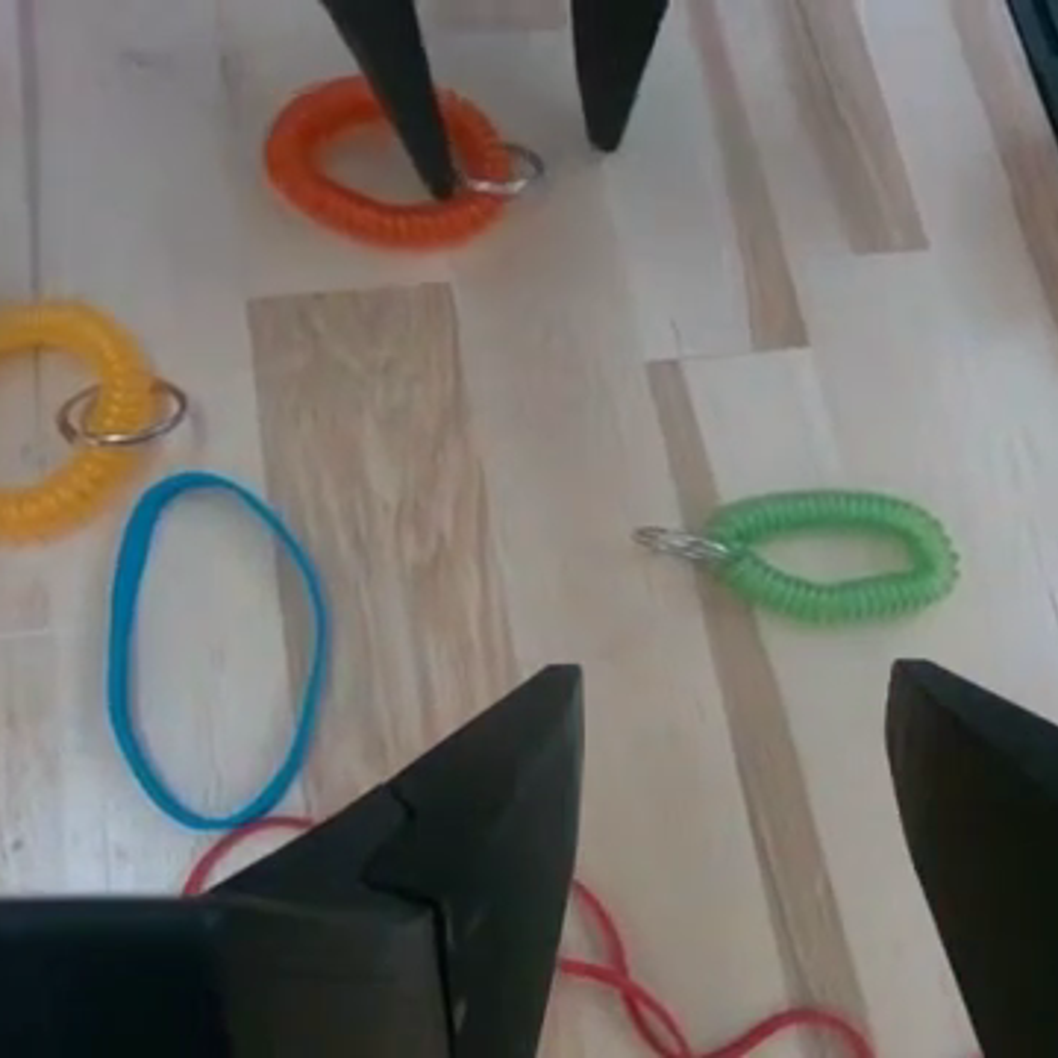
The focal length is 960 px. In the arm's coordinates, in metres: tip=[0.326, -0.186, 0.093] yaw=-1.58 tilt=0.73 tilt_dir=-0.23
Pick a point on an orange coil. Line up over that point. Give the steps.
Orange coil: pixel (333, 113)
Going straight down, the gripper lands at: (618, 790)
Gap right in the image: about -0.074 m
Gap up in the image: about 0.157 m
Image right, in the arm's axes = (cos(yaw), sin(yaw)) = (cos(-1.58), sin(-1.58)) = (-0.009, -1.000)
Image up, in the arm's axes = (-sin(yaw), cos(yaw)) = (1.000, -0.009)
Move = gap right * image right + gap up * image up = -0.074 * (-0.009, -1.000) + 0.157 * (1.000, -0.009) = (0.158, 0.073) m
Target = tip + move = (0.326, -0.186) + (0.158, 0.073) = (0.484, -0.113) m
Distance to move = sqrt(0.158^2 + 0.073^2) = 0.174 m
Lined up already (within 0.02 m)? 0.174 >= 0.02, so no
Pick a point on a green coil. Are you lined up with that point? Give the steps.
Green coil: pixel (880, 598)
Going straight down, the gripper lands at: (618, 790)
Gap right in the image: about 0.060 m
Gap up in the image: about 0.044 m
Image right, in the arm's axes = (cos(yaw), sin(yaw)) = (cos(-1.58), sin(-1.58)) = (-0.009, -1.000)
Image up, in the arm's axes = (-sin(yaw), cos(yaw)) = (1.000, -0.009)
Move = gap right * image right + gap up * image up = 0.060 * (-0.009, -1.000) + 0.044 * (1.000, -0.009) = (0.043, -0.060) m
Target = tip + move = (0.326, -0.186) + (0.043, -0.060) = (0.369, -0.246) m
Distance to move = sqrt(0.043^2 + (-0.060)^2) = 0.074 m
Lined up (within 0.02 m)? 0.074 >= 0.02, so no
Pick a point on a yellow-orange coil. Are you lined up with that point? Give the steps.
Yellow-orange coil: pixel (4, 515)
Going straight down, the gripper lands at: (618, 790)
Gap right in the image: about -0.126 m
Gap up in the image: about 0.050 m
Image right, in the arm's axes = (cos(yaw), sin(yaw)) = (cos(-1.58), sin(-1.58)) = (-0.009, -1.000)
Image up, in the arm's axes = (-sin(yaw), cos(yaw)) = (1.000, -0.009)
Move = gap right * image right + gap up * image up = -0.126 * (-0.009, -1.000) + 0.050 * (1.000, -0.009) = (0.051, 0.126) m
Target = tip + move = (0.326, -0.186) + (0.051, 0.126) = (0.377, -0.060) m
Distance to move = sqrt(0.051^2 + 0.126^2) = 0.136 m
Lined up (within 0.02 m)? 0.136 >= 0.02, so no
